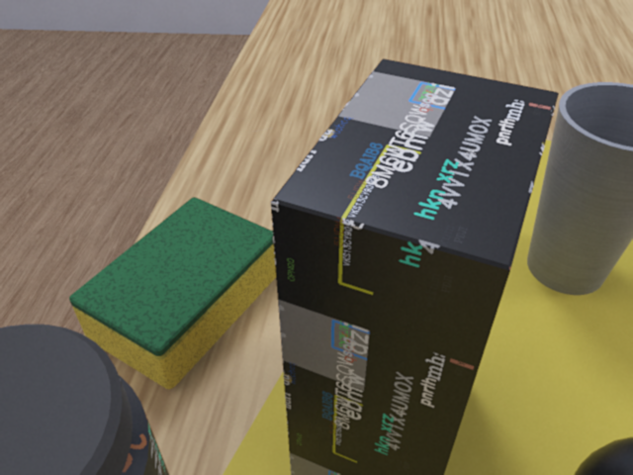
How much distance separates the camera from the box at (400, 263)?
(A) 14.6 centimetres
(B) 8.7 centimetres
=> (A) 14.6 centimetres
How much distance separates the camera from the cup at (586, 190)?
(A) 45.5 centimetres
(B) 29.5 centimetres
=> (B) 29.5 centimetres
How much distance separates the camera from the spot at pixel (621, 457)?
(A) 21.6 centimetres
(B) 41.5 centimetres
=> (A) 21.6 centimetres
How much distance separates the camera from the sponge at (177, 290)?
(A) 30.6 centimetres
(B) 83.4 centimetres
(C) 50.5 centimetres
(D) 137.5 centimetres
=> (A) 30.6 centimetres
How much distance separates the camera from the spot at pixel (104, 363)?
(A) 13.8 centimetres
(B) 19.6 centimetres
(C) 27.7 centimetres
=> (A) 13.8 centimetres
How much distance separates the camera from the spot at pixel (202, 65)?
(A) 228.5 centimetres
(B) 591.4 centimetres
(C) 367.6 centimetres
=> (A) 228.5 centimetres
Looking at this photo, what's the depth of the spot at pixel (555, 212)?
(A) 18.6 centimetres
(B) 10.9 centimetres
(C) 6.3 centimetres
(D) 31.9 centimetres
=> (D) 31.9 centimetres
